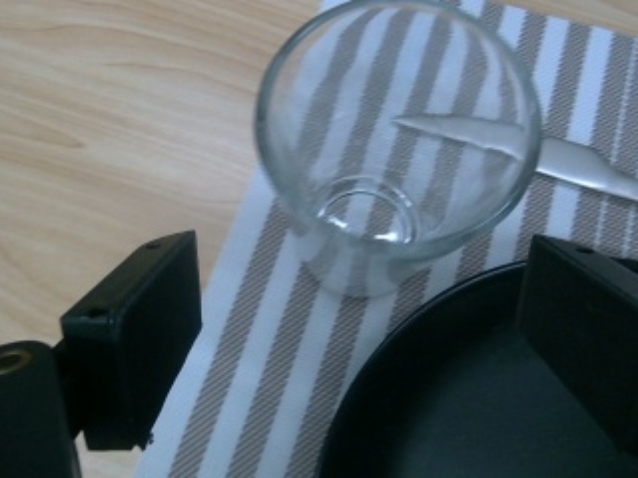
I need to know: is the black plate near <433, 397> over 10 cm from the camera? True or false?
true
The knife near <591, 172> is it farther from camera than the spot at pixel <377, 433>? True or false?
true
